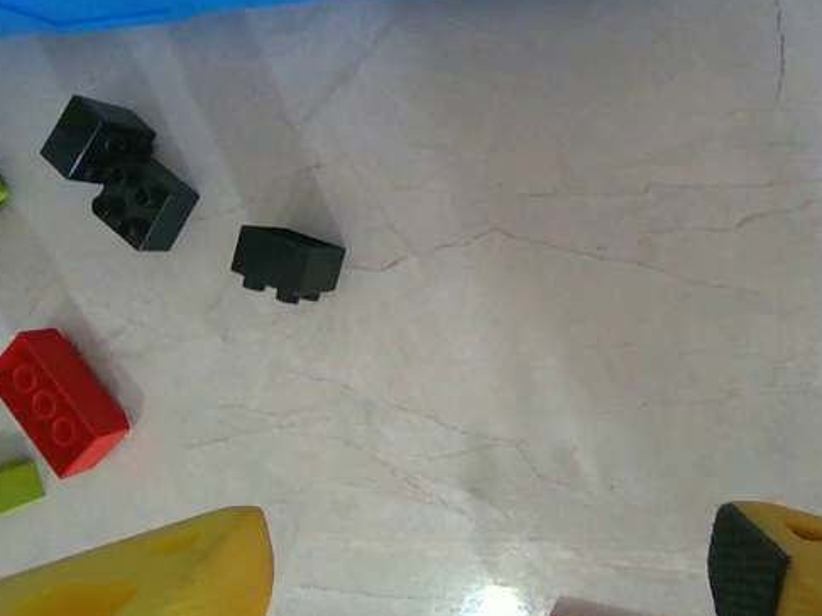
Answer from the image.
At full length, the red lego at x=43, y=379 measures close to 6.7 centimetres.
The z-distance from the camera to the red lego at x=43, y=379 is 30.4 centimetres.
